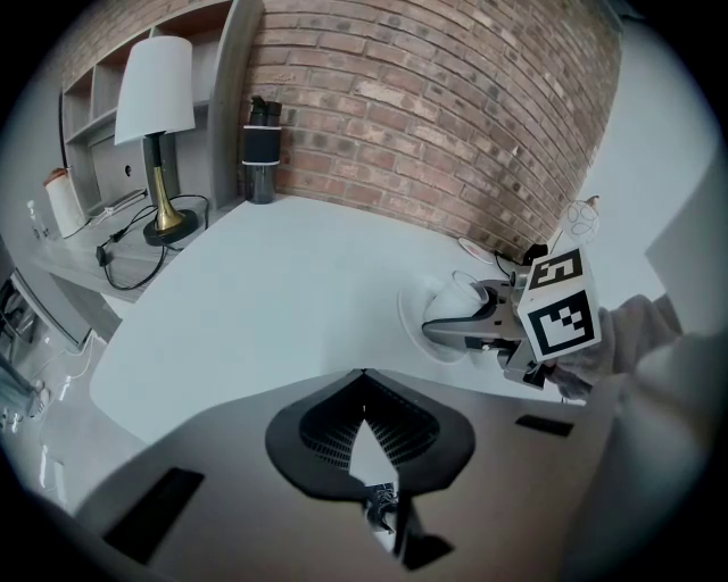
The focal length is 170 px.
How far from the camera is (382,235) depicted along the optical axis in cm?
41.9

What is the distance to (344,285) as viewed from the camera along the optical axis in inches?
9.89

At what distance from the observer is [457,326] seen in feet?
0.582

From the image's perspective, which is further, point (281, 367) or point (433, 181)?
point (433, 181)

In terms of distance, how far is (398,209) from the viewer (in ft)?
1.741

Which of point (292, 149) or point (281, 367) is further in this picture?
point (292, 149)

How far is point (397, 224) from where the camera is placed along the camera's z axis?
516 mm

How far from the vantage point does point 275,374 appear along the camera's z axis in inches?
5.49

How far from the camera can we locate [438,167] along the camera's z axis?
0.435 metres

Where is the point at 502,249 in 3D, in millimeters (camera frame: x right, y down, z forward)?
(640, -181, 652)

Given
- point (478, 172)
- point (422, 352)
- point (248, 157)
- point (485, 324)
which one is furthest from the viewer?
point (478, 172)

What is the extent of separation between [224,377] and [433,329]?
0.743 ft

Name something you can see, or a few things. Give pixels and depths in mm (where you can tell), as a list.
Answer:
- lamp (160, 126)
- dish (415, 326): 224 mm
- black bottle (259, 165): 309 mm

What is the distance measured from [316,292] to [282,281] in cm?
5.1

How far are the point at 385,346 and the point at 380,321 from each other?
0.037m

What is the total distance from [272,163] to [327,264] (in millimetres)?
304

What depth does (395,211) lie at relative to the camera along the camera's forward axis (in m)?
0.535

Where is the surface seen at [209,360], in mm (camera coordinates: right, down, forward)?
(-145, 69, 124)
